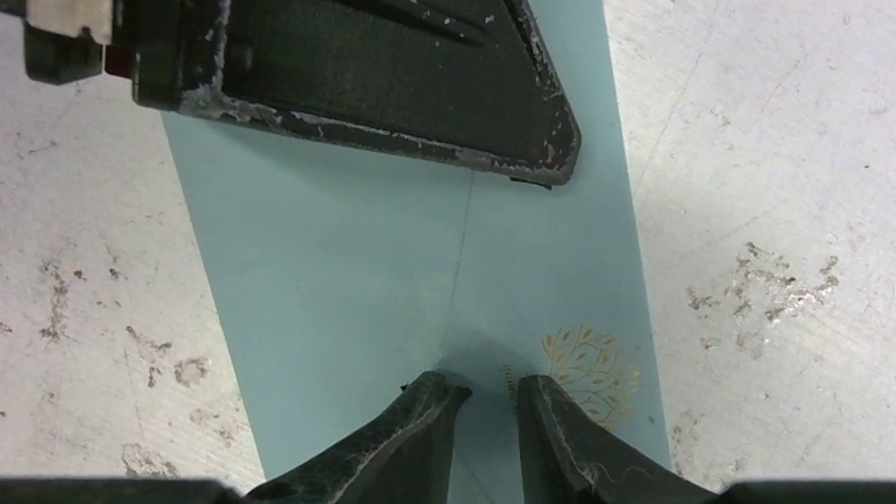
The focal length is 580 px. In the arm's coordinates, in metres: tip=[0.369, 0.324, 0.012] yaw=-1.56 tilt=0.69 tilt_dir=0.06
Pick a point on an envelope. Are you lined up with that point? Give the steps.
Envelope: pixel (396, 265)
Where the gripper would land if lowered straight down: (485, 380)
Offset right in the image ≈ -0.024 m
Offset up in the image ≈ 0.031 m
Image right, in the arm's axes = (cos(yaw), sin(yaw)) = (cos(-1.56), sin(-1.56)) = (0.011, -1.000)
Image up, in the arm's axes = (-sin(yaw), cos(yaw)) = (1.000, 0.011)
Move = offset right × image right + offset up × image up = -0.024 × (0.011, -1.000) + 0.031 × (1.000, 0.011) = (0.031, 0.024) m
Goal = tip + move = (0.369, 0.324) + (0.031, 0.024) = (0.400, 0.348) m
Length of the move = √(0.031² + 0.024²) = 0.039 m
Lined up (within 0.02 m)? 0.039 ≥ 0.02, so no
